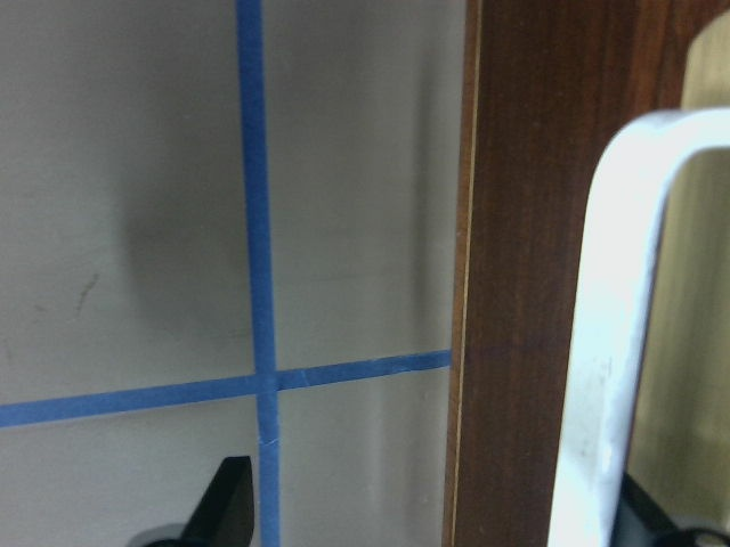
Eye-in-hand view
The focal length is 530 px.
You're looking through the wrist camera. How would you move to aim straight at the handle seen at (640, 164)? Answer in a sentence. -> Slide 47 millimetres right and 86 millimetres up.
How far away from the viewer does the handle seen at (640, 164) sit? Tell me briefly. -> Depth: 115 millimetres.
